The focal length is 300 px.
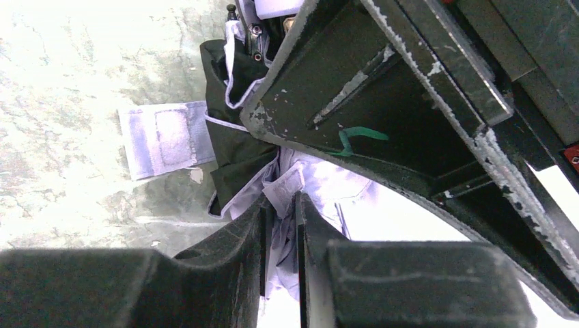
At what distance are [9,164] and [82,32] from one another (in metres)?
0.053

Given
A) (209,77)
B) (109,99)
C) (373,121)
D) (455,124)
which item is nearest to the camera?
(455,124)

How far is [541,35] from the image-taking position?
0.065 metres

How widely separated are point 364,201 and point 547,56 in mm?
119

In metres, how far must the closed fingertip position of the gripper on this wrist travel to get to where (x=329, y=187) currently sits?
0.024

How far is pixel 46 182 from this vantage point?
0.360ft

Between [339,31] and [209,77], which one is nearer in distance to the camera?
[339,31]

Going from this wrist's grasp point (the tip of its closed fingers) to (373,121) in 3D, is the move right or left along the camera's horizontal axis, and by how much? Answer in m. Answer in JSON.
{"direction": "right", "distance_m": 0.030}

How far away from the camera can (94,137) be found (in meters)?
0.116

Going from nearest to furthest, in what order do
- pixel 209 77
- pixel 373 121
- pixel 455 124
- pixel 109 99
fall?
pixel 455 124, pixel 373 121, pixel 109 99, pixel 209 77

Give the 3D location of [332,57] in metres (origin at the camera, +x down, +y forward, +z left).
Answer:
(-0.032, 0.089, -0.011)

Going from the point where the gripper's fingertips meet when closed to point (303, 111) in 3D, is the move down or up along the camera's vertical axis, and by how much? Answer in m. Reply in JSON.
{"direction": "up", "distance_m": 0.037}

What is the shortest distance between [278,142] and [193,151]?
0.154 ft

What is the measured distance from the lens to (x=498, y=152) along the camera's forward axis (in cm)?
6.5

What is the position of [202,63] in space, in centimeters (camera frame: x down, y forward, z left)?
(-4.5, 13.5, 4.2)

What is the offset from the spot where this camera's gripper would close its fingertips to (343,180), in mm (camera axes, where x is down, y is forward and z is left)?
(-10, 7, -31)

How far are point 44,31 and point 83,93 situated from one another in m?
0.022

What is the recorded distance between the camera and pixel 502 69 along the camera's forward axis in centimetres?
8.6

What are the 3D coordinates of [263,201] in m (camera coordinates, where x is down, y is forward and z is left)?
(0.017, 0.128, 0.014)

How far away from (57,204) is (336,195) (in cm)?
12.1

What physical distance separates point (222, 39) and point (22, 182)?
97 millimetres

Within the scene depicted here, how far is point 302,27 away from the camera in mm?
84

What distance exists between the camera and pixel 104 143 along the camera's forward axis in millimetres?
119

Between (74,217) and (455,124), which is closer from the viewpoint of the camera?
(455,124)

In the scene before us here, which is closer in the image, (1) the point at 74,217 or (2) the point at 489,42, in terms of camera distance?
(2) the point at 489,42

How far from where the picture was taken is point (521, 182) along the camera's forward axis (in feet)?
0.209

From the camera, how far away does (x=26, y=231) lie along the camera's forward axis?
11.0 centimetres
